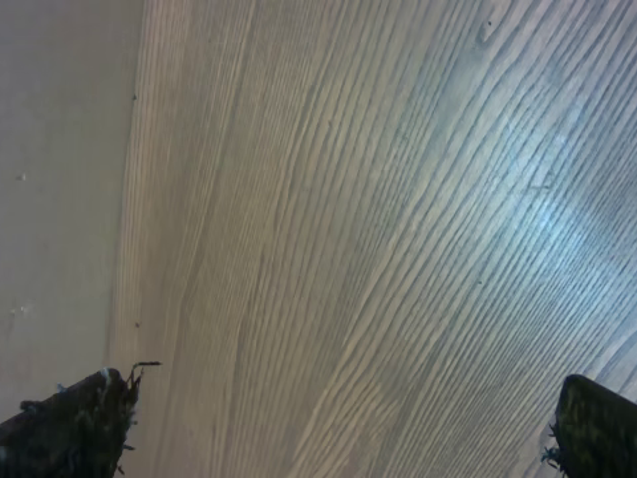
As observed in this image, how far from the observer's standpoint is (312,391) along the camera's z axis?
436 millimetres

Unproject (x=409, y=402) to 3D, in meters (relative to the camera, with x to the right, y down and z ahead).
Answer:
(0.078, 0.140, 0.362)

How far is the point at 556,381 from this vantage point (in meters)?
0.281

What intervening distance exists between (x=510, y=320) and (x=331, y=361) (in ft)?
0.591

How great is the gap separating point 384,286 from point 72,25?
410 millimetres

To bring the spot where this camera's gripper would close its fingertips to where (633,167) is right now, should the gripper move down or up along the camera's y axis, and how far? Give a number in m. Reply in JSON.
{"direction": "up", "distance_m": 0.075}

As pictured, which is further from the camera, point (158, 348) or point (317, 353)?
point (158, 348)

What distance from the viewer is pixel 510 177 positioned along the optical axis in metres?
0.275

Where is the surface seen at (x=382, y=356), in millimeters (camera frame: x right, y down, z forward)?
(57, 102, 372)

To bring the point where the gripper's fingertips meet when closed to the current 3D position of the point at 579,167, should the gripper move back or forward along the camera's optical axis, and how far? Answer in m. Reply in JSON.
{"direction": "forward", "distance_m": 0.153}

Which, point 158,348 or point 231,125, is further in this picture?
point 158,348

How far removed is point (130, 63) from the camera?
0.514 m

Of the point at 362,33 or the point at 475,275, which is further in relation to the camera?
the point at 362,33

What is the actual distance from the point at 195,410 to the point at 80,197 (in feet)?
1.031

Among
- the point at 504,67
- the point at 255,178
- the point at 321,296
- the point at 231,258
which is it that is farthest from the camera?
the point at 231,258

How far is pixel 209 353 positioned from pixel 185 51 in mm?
348

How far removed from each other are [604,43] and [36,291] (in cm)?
66.2

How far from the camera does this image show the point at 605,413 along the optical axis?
0.075 meters

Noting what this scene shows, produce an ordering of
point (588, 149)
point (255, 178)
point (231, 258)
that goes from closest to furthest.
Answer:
point (588, 149) → point (255, 178) → point (231, 258)

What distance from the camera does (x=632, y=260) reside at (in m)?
0.239

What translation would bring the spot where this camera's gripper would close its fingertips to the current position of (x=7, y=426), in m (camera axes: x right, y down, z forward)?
(-0.055, -0.006, -0.025)

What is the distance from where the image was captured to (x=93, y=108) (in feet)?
1.678

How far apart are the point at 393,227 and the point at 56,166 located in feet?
1.348

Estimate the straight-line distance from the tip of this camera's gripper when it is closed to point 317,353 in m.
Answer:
0.336

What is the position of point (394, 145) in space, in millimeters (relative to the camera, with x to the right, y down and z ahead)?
(59, -71, 325)

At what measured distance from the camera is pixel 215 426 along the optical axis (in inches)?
22.29

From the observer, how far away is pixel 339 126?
35.5 cm
